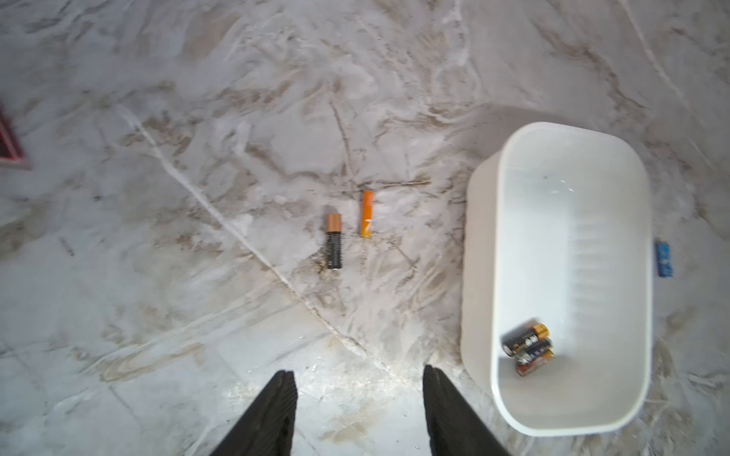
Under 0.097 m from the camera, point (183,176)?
no
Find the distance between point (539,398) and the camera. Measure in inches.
10.7 in
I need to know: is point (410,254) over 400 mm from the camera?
no
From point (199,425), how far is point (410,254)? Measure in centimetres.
23.1 cm
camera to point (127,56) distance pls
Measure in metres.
0.215 m
